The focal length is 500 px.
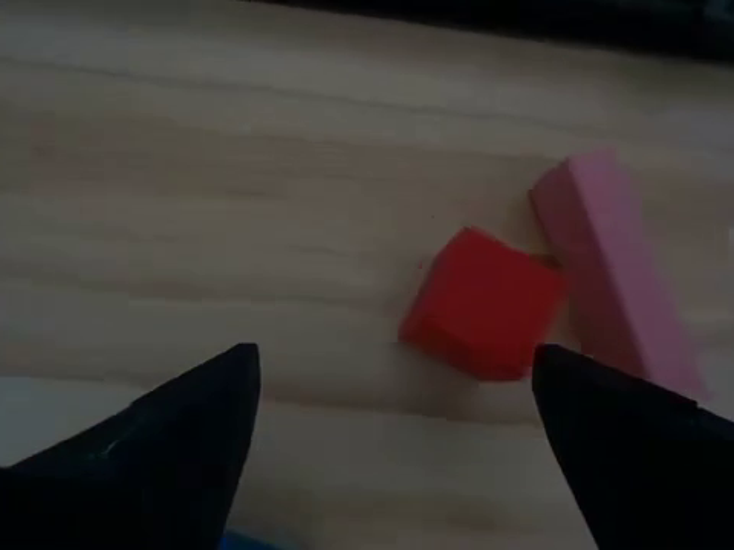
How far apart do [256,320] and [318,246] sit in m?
0.03

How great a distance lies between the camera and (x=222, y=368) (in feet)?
0.29

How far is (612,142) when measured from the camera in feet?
0.58

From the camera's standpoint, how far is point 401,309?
156mm

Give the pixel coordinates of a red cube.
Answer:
(485,303)

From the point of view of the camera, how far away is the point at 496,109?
17.6 centimetres

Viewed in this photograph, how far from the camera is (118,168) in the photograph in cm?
15.8

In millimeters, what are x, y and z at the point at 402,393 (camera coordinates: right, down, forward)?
(11, 36, 150)

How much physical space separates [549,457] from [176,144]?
15.4 cm

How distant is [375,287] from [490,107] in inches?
3.03

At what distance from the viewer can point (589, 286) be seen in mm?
150

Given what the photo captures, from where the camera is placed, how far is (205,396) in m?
0.08

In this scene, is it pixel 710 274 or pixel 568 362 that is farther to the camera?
pixel 710 274

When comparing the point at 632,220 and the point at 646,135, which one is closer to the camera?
the point at 632,220

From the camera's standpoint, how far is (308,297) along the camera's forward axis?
0.506 ft

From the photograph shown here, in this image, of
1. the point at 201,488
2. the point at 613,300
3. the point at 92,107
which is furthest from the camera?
the point at 92,107

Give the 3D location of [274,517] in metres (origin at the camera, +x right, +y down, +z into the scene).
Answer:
(-0.026, 0.069, 0.139)

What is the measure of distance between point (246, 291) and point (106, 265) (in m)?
0.04
